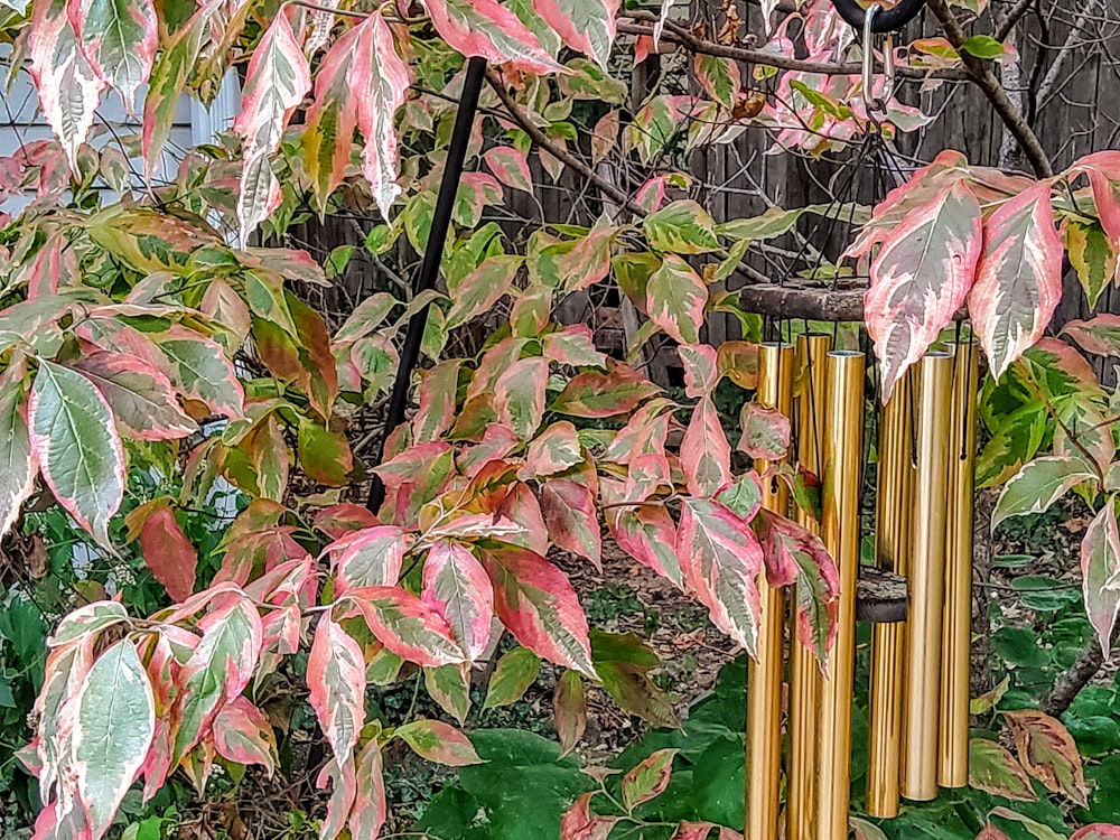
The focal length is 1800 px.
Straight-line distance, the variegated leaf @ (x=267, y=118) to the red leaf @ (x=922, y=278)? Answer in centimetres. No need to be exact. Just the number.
31
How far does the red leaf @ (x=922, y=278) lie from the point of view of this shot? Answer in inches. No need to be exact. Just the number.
32
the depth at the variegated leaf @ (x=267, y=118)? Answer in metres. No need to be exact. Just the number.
0.83
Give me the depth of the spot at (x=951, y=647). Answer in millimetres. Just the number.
984
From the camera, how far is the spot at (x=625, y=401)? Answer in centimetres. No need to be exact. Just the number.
113
